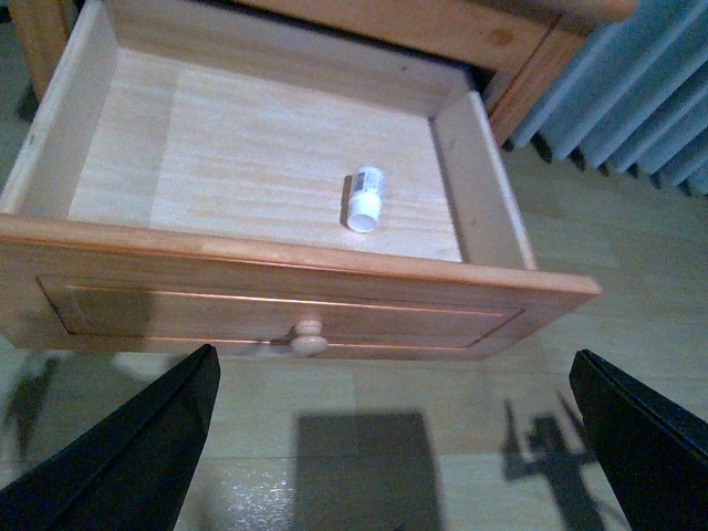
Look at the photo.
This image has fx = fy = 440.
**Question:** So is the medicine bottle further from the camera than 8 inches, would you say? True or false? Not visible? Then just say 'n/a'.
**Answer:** true

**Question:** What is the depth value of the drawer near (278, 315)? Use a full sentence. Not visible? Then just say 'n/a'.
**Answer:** From the lens, the drawer near (278, 315) is about 11.4 inches away.

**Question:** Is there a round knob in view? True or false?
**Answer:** true

